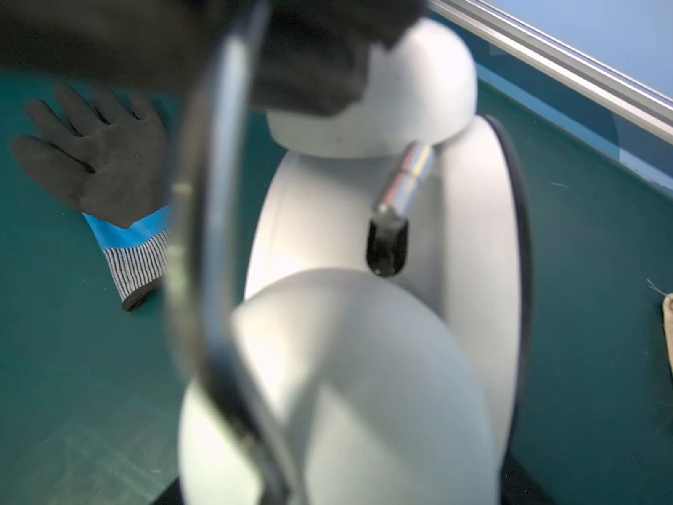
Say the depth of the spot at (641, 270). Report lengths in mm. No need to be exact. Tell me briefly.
It's 320 mm away.
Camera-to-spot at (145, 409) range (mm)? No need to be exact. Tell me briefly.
It's 204 mm away.
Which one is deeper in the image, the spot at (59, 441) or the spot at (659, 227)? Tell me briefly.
The more distant is the spot at (659, 227).
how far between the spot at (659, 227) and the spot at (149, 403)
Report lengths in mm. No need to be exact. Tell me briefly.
Approximately 587 mm.
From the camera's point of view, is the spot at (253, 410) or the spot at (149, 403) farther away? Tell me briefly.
I'd go with the spot at (149, 403).
